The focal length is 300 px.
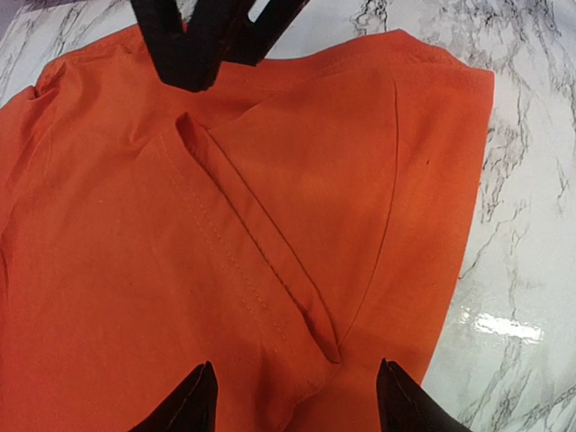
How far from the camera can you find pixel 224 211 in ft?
0.47

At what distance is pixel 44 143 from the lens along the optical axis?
0.17m

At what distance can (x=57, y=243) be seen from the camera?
6.40 inches

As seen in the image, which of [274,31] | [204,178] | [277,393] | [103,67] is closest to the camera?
[274,31]

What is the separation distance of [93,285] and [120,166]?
74 millimetres

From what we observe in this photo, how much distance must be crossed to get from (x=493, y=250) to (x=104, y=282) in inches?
8.57

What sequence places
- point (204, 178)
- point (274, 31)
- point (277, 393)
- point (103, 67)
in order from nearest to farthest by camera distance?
point (274, 31), point (277, 393), point (204, 178), point (103, 67)

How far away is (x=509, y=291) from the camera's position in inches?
5.11

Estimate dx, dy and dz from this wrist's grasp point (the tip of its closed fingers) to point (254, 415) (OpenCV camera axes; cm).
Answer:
(-1.9, 3.7, 2.8)

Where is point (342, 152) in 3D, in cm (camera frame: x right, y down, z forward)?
(2.3, -3.3, 14.1)

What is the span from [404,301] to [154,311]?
127mm

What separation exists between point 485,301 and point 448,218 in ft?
0.16

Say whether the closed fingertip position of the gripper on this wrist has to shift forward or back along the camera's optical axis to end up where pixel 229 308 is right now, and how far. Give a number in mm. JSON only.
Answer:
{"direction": "forward", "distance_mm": 43}

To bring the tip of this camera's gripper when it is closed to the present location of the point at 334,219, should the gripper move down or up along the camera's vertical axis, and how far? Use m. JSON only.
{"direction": "up", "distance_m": 0.054}

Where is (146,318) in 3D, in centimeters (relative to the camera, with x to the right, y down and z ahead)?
(-8.1, 5.3, 14.8)

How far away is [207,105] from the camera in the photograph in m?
0.15

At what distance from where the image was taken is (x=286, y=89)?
151 mm

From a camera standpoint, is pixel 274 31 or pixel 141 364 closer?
pixel 274 31

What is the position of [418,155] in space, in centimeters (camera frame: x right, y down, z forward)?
(6.1, -3.2, 13.6)

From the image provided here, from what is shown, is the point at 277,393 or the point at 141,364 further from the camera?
the point at 141,364

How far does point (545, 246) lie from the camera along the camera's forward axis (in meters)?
0.13

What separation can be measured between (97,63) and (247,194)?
0.16 m

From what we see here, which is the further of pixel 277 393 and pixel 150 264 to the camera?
pixel 150 264

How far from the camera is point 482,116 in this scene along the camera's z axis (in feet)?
0.43

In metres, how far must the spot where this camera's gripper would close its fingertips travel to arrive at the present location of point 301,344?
0.03

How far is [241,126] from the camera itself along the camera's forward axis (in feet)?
0.48

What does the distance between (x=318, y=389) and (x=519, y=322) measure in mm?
114
